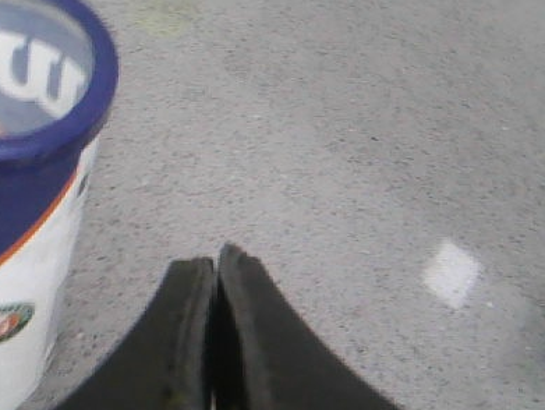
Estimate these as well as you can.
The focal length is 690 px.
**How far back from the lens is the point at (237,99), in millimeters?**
around 485 millimeters

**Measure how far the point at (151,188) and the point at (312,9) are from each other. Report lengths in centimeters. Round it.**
around 24 centimeters

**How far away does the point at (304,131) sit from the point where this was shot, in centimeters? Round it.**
around 49 centimeters

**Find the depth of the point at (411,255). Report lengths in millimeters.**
around 459 millimeters

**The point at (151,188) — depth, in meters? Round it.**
around 0.42 meters

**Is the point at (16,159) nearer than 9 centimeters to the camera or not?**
no

